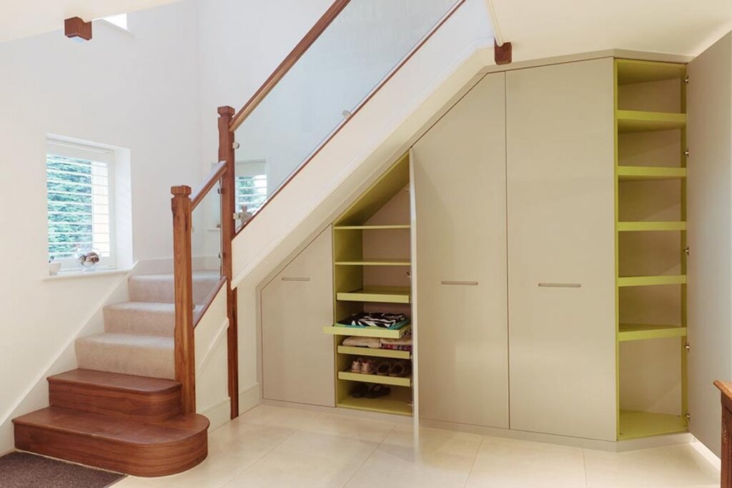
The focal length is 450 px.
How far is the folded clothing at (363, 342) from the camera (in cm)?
327.1
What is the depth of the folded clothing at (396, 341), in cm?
317.6
